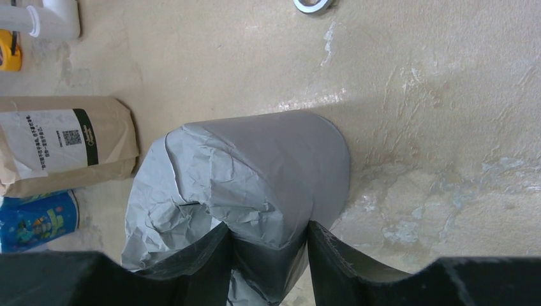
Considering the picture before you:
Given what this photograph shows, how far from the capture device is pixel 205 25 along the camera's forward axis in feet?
0.821

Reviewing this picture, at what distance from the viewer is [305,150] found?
16.0 cm

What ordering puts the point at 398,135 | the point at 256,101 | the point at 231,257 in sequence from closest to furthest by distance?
the point at 231,257
the point at 398,135
the point at 256,101

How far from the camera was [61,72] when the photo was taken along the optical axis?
40.2 cm

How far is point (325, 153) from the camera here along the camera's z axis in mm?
176

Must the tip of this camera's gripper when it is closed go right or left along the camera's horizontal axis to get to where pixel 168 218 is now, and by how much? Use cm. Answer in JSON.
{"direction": "left", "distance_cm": 5.2}

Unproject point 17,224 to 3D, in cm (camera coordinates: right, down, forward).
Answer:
(-37.3, 9.8, 39.6)

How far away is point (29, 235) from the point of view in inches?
16.24

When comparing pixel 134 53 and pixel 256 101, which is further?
pixel 134 53

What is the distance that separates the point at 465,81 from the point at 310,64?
101 millimetres

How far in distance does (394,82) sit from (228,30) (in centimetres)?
14.5

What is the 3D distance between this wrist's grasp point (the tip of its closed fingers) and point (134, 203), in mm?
77

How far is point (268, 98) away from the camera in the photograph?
9.17 inches

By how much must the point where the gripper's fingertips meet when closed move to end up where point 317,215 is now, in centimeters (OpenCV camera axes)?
(2.5, -0.3, 0.6)

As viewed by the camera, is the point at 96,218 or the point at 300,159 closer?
the point at 300,159

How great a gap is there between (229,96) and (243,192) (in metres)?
0.156

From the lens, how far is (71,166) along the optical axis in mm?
273

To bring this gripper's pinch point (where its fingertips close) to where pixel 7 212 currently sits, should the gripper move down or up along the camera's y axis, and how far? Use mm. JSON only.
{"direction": "down", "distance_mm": 43}

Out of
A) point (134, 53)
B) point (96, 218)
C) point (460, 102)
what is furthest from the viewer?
point (96, 218)

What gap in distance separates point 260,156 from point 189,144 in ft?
0.109

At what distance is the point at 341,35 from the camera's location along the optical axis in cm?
19.3

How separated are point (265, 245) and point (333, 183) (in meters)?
0.075

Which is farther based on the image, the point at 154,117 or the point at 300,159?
the point at 154,117

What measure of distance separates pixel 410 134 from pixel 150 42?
270mm

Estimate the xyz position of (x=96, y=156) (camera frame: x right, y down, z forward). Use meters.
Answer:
(-0.190, 0.000, 0.292)

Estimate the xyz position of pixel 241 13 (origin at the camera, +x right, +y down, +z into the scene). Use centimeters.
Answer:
(-2.8, -11.9, 22.9)

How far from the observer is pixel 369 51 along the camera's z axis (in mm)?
186
